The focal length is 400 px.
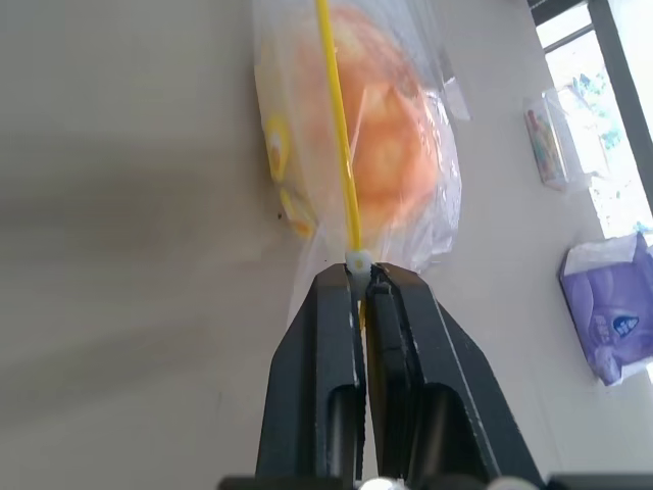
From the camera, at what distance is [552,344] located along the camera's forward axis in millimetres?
321

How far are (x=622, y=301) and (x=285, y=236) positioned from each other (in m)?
0.333

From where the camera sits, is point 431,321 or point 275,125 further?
point 275,125

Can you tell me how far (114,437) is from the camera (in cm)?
9.6

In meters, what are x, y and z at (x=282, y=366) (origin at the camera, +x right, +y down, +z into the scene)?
(-0.007, 0.019, 0.065)

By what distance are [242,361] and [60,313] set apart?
52 mm

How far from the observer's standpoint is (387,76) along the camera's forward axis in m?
0.140

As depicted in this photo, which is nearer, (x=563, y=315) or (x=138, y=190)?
(x=138, y=190)

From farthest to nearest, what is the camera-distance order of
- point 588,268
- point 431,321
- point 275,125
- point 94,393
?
1. point 588,268
2. point 275,125
3. point 94,393
4. point 431,321

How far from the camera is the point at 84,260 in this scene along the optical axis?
0.328 feet

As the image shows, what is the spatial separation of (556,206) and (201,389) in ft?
1.404

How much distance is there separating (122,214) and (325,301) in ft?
0.222

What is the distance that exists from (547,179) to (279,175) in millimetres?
360

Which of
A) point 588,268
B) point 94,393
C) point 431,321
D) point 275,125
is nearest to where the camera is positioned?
point 431,321

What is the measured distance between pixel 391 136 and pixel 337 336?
0.088 meters

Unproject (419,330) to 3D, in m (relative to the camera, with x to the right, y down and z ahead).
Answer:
(0.017, 0.014, 0.068)

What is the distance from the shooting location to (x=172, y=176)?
0.402ft

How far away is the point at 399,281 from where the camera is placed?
8.1 cm

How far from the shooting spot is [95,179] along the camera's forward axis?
0.106 meters

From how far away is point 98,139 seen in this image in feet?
0.357

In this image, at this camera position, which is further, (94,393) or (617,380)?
(617,380)

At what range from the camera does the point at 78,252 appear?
0.099 metres

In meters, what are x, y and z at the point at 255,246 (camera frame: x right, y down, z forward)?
(-0.023, 0.000, 0.139)
